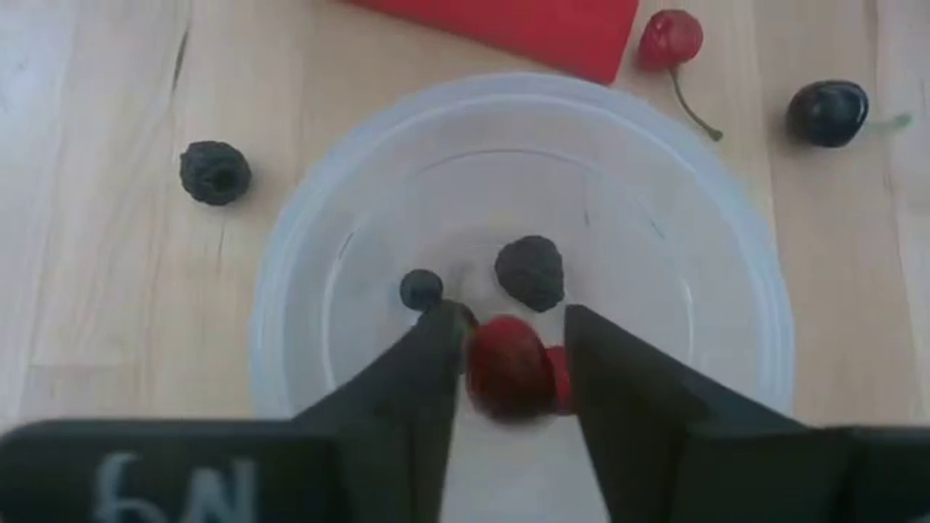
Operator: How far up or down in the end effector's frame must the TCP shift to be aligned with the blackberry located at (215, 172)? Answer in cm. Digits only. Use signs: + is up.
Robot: 2.7
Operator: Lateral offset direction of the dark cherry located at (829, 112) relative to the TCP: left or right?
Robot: right
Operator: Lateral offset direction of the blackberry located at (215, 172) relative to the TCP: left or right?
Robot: left
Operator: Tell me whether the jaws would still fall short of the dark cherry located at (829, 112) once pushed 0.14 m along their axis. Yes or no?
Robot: No.
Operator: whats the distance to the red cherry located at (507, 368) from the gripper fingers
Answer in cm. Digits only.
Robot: 1.0
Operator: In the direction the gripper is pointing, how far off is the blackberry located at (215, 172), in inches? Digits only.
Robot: 2.9
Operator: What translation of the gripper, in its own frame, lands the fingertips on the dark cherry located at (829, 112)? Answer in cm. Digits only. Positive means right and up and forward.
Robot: 12.5, 4.7, 8.8
